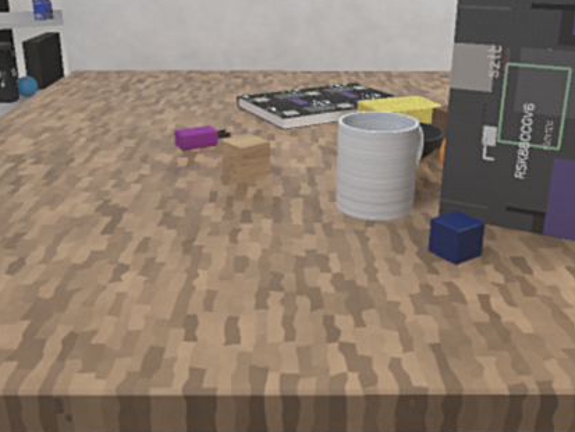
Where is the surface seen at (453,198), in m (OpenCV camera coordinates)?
(0.144, -0.015, 0.558)

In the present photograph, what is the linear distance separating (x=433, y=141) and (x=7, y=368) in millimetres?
468

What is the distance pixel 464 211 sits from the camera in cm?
55.7

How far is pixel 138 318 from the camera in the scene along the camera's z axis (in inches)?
16.46

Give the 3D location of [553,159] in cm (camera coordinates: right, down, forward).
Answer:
(21.1, -4.5, 50.7)

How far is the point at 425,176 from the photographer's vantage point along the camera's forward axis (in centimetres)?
66.3

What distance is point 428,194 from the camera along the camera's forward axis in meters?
0.617

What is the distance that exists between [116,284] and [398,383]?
0.691 feet

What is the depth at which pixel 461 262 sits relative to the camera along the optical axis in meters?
0.487

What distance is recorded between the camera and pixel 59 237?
0.527m

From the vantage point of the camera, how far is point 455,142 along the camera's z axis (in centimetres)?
53.8

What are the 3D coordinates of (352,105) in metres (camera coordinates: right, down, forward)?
(0.091, -0.153, 0.880)

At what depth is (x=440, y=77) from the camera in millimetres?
1136

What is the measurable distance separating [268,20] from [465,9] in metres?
0.707

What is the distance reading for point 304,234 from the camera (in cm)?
53.3
